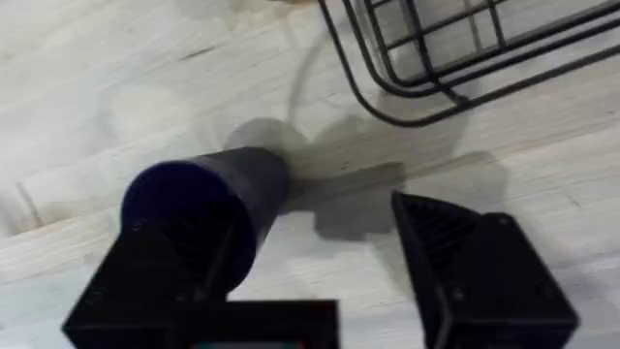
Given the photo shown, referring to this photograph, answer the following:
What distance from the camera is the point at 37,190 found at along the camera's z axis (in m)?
0.325

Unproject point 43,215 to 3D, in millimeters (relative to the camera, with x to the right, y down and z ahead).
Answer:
(-253, 43, 330)

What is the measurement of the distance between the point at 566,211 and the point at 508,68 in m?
0.106

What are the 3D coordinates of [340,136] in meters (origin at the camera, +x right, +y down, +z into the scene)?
(0.019, -0.024, 0.260)

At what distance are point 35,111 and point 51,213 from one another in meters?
0.094

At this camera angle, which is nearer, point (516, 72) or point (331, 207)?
point (516, 72)

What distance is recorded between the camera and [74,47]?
287 mm

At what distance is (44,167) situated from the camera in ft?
1.043

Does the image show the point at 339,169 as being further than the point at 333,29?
Yes

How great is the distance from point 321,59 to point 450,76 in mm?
89

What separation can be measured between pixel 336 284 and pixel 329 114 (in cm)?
13.6

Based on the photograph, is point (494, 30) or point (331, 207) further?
point (331, 207)

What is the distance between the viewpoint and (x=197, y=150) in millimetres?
286

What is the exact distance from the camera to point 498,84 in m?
0.232

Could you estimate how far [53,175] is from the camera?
318 millimetres

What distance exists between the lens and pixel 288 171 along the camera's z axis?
27.4 cm

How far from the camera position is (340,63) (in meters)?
0.249
